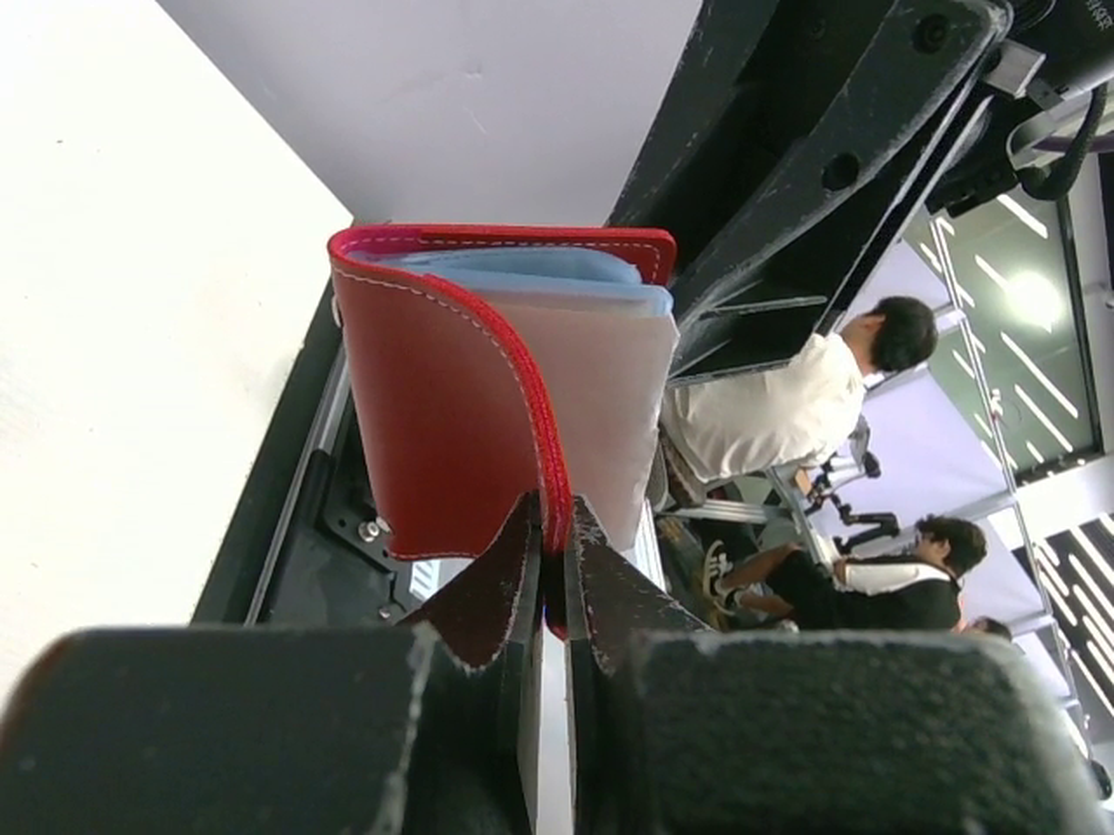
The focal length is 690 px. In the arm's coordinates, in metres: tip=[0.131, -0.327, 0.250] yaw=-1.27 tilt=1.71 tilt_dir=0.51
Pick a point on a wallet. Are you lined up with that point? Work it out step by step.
Wallet: at (474, 334)
Spot straight below the gripper: (553, 506)
Gap right in the picture ≈ -0.042 m
Gap up in the picture ≈ 0.003 m
Picture right, in the arm's axes = (cos(yaw), sin(yaw)) = (cos(-1.27), sin(-1.27)) = (0.296, -0.955)
Picture up, in the arm's axes = (-sin(yaw), cos(yaw)) = (0.955, 0.296)
Move = gap right × picture right + gap up × picture up = -0.042 × (0.296, -0.955) + 0.003 × (0.955, 0.296) = (-0.010, 0.041) m
Target = tip + move = (0.131, -0.327) + (-0.010, 0.041) = (0.121, -0.286) m
Length of the move = √((-0.010)² + 0.041²) = 0.042 m
Lined up (within 0.02 m)? 0.042 ≥ 0.02, so no
